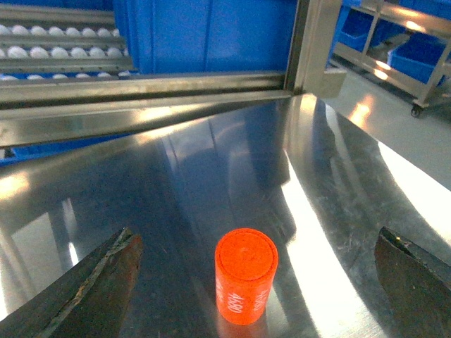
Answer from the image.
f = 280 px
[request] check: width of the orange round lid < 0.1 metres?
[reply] yes
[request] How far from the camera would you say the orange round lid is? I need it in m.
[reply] ~0.22 metres
